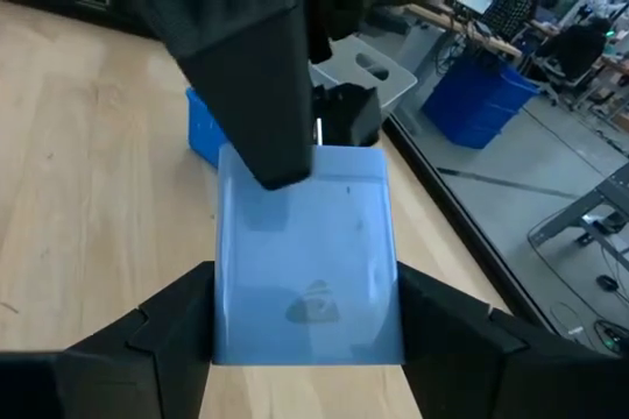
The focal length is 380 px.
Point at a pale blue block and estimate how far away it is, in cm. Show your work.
Pixel: (309, 256)
Edge pixels: (217, 254), (394, 254)
Size in the image = 394 − 217 = 177 px
Physical size ≈ 4.2 cm
Depth = focal length × physical size ÷ size in the image = 380 × 4.2 ÷ 177 = 9.0 cm
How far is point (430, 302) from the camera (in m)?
0.078
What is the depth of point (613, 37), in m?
4.573
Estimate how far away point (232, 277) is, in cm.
8.5
